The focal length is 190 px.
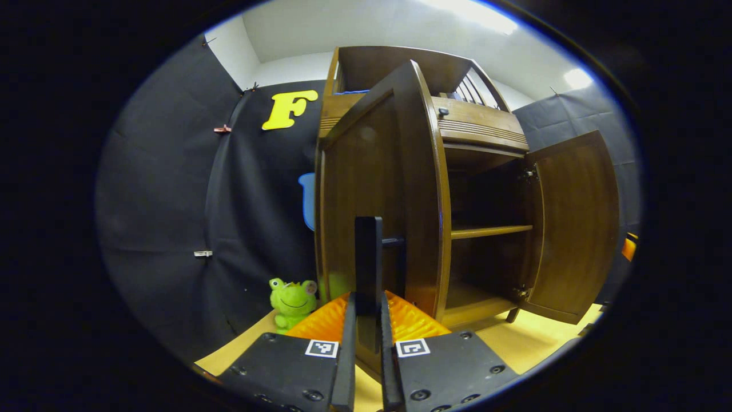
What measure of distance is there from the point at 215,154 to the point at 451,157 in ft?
3.425

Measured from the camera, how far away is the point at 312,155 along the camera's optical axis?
0.815m

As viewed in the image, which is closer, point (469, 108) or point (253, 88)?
point (469, 108)

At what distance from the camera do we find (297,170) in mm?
806

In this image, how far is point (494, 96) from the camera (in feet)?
1.301

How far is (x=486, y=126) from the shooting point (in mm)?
355

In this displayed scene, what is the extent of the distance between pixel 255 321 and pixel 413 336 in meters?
1.113

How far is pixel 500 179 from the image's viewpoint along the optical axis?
1.584ft

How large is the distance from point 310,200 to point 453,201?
0.624 meters

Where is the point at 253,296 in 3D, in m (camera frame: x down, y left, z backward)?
(0.532, 0.587, -0.732)

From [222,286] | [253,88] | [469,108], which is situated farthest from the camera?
[253,88]

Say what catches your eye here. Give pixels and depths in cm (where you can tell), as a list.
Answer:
- green frog toy [293,297]: 42.0 cm
- pale wooden floor [543,337]
- inner shelf [489,231]: 34.6 cm

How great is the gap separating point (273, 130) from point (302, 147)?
222 millimetres

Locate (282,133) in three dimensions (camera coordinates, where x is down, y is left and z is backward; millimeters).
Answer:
(-440, 421, -803)

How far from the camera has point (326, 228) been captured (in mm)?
351

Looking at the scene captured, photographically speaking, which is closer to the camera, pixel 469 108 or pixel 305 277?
pixel 469 108

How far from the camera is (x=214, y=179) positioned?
665 mm

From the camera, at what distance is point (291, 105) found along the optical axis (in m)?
0.827
